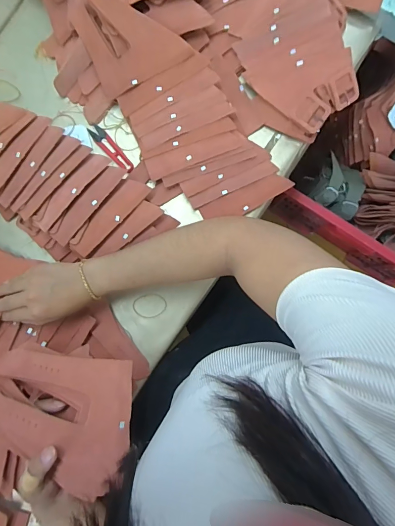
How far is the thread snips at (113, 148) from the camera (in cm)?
56.3
